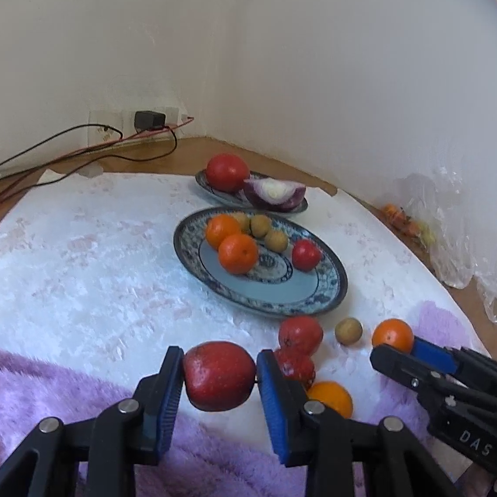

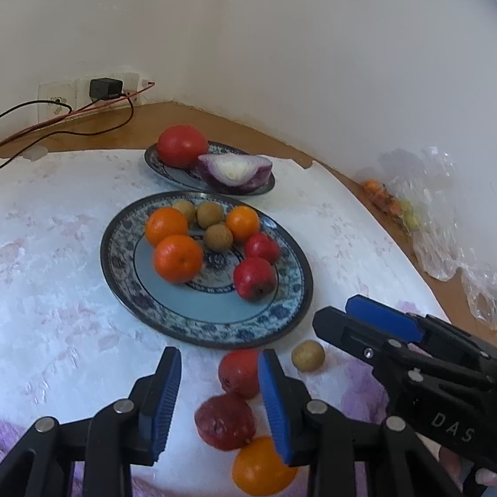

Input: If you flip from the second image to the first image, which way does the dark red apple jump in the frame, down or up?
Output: down
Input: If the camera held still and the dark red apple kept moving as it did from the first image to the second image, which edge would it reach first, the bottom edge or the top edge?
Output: the top edge
